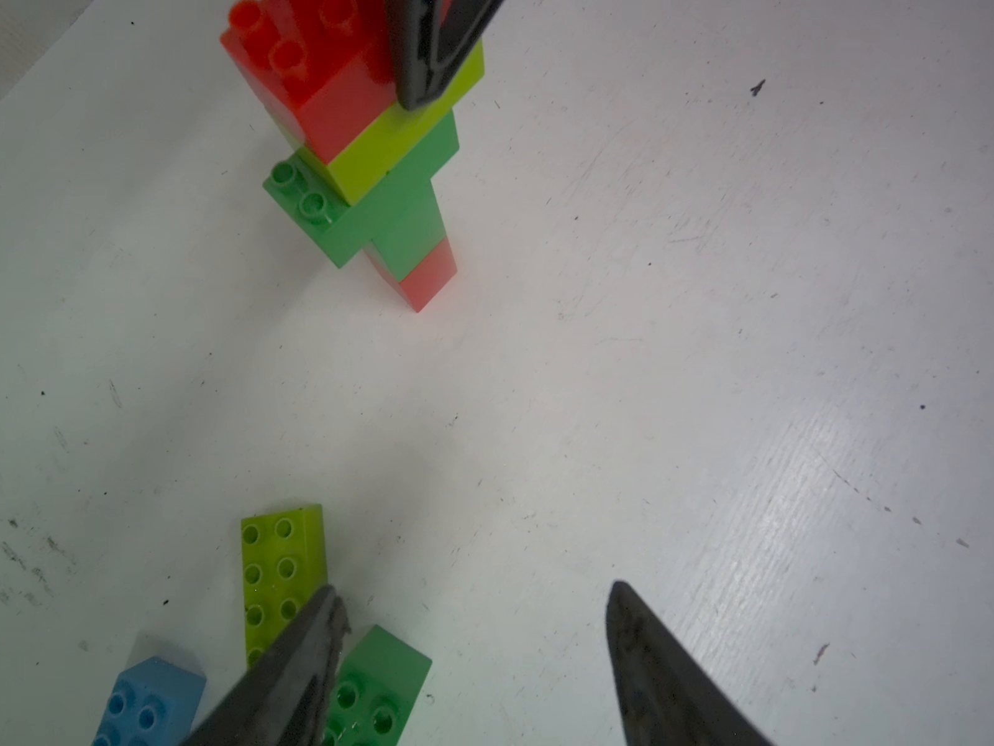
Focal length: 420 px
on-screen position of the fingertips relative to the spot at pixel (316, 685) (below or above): above
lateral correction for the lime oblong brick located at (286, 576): left
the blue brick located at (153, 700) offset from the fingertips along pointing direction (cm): 4.0
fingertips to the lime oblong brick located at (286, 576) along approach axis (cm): 6.6
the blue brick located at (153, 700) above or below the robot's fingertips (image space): below
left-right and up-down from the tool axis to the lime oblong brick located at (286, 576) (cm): left 8.6; down 7.6
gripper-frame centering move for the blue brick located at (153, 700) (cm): left 14.3; down 11.9
